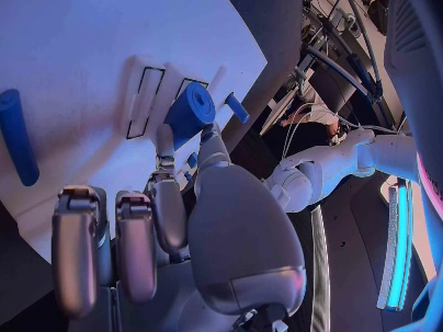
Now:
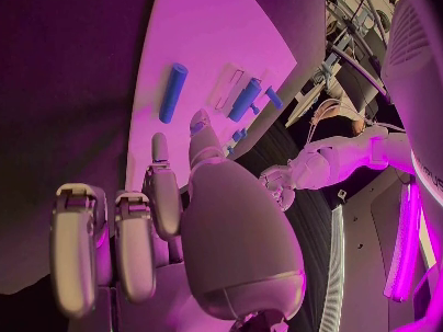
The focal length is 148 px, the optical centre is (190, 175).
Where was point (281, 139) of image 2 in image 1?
[255, 152]
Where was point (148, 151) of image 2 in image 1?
[46, 211]
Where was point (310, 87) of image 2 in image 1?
[283, 93]
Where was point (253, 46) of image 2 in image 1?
[185, 28]
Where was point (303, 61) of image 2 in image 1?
[275, 62]
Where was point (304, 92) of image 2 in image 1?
[277, 99]
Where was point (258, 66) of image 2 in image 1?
[203, 63]
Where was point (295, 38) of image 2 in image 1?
[263, 26]
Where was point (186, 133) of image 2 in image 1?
[99, 177]
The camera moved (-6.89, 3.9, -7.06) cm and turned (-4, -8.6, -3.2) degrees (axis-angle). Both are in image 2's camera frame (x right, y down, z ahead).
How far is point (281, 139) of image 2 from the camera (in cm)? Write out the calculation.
Match in image 1: (255, 152)
Lens distortion: too large to triangulate
Depth by eye ~ 200.3 cm
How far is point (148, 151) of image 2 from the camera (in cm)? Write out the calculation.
Match in image 1: (46, 211)
Lens distortion: too large to triangulate
Depth by eye ~ 19.4 cm
